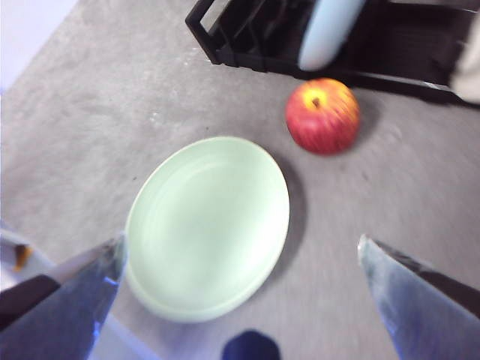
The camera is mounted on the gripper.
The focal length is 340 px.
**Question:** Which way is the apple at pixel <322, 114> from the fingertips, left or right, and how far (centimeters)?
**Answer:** It's 7.2cm right.

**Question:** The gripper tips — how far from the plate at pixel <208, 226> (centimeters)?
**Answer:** The fingertips are 25.8cm from the plate at pixel <208, 226>.

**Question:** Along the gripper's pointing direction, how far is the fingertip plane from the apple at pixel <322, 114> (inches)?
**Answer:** Approximately 7.9in.

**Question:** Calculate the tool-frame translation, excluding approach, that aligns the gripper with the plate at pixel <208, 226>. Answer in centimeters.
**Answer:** The alignment correction needed for the plate at pixel <208, 226> in the gripper frame is 4.2cm left and 11.8cm down.

